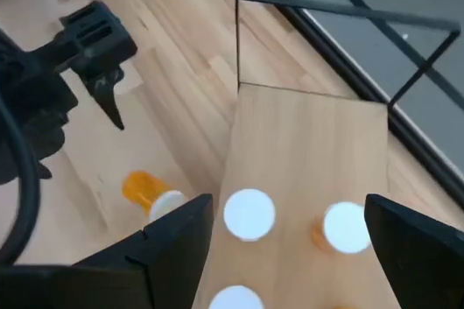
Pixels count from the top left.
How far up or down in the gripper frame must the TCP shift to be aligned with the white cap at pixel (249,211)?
Down 0.073 m.
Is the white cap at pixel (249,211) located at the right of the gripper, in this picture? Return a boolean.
False
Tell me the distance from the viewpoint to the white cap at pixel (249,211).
Approximately 0.240 m.
